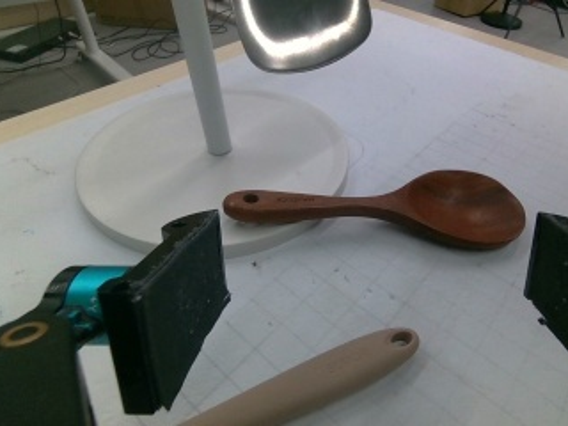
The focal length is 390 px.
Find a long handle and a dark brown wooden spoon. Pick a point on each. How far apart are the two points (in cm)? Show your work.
Long handle: at (249, 206), depth ≈ 24.3 cm
Dark brown wooden spoon: at (453, 205), depth ≈ 28.5 cm
Gap in the image plane ≈ 14.1 cm
Depth gap = 28.5 − 24.3 = 4.2 cm
Straight-line distance = √(gap in the image plane² + depth gap²) = √(14.1² + 4.2²) = 14.7 cm
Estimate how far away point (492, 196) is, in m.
0.294
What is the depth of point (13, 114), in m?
1.415
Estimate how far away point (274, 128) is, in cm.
33.8
